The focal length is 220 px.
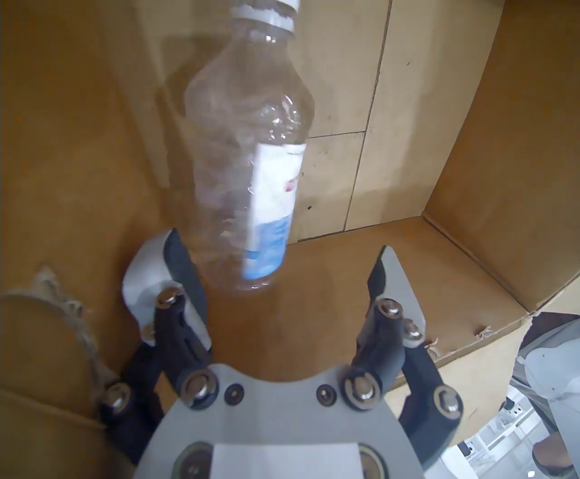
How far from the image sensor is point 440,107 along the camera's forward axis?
0.188 m

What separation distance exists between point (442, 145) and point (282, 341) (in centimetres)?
24.3

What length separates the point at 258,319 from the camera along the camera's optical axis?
0.520 ft

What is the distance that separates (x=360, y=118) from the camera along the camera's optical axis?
0.565 feet

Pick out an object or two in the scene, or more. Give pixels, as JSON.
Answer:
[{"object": "clear plastic bottle", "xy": [252, 180]}]

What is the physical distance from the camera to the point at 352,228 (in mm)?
241

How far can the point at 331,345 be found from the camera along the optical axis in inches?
5.72

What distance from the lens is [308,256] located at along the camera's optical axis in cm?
20.7

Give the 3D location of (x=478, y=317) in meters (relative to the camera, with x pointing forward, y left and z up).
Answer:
(0.159, -0.154, -0.058)

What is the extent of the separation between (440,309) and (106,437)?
208 millimetres

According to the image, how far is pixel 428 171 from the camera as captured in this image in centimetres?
23.0

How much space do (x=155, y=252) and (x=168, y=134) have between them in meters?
0.089

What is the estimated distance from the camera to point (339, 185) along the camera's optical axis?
20.7cm

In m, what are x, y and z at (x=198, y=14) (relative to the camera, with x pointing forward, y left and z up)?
(0.107, 0.045, 0.123)

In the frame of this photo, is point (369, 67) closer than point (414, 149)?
Yes

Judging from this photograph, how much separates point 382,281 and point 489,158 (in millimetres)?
184

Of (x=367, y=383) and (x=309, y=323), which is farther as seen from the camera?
(x=309, y=323)

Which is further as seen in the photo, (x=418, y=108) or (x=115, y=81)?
(x=418, y=108)
